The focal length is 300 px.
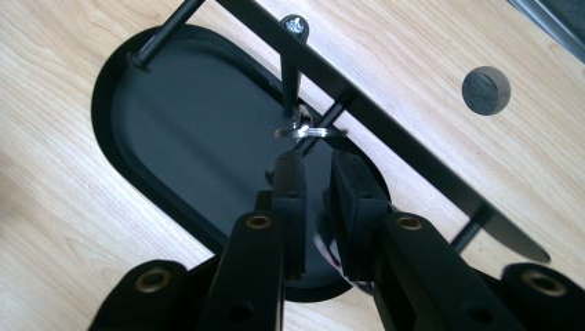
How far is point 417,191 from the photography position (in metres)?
0.30

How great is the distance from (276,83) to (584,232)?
34.0 cm

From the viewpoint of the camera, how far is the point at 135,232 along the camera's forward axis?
11.38 inches

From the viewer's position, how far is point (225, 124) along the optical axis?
0.29m

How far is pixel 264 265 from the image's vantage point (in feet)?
0.19

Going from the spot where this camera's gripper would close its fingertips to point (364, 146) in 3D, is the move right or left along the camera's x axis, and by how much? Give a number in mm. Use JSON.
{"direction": "right", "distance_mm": 63}

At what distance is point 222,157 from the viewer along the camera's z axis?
29.1 cm

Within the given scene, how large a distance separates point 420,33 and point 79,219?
1.252 feet

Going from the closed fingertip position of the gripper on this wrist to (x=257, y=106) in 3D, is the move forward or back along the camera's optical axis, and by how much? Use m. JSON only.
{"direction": "forward", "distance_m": 0.180}

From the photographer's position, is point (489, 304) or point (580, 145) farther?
point (580, 145)

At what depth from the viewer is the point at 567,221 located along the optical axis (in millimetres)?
299

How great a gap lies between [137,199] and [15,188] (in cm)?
11.7

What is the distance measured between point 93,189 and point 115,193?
0.86 inches

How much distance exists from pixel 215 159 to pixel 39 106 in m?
0.18

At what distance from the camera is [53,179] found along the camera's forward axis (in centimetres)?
28.9

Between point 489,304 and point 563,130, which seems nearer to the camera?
point 489,304

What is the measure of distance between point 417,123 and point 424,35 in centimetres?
8.9

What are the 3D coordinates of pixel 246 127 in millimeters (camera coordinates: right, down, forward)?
(-44, -37, 292)

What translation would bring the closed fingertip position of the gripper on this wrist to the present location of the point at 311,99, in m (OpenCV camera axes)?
(0.010, -0.071, 0.184)

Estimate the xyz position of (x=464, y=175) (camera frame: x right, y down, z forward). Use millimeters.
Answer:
(171, 11, 297)

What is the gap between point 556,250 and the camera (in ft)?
0.98

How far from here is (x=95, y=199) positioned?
0.29 meters

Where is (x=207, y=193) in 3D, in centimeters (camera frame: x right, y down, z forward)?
(-8.2, 2.8, 29.0)

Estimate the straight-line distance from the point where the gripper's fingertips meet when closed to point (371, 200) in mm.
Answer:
39
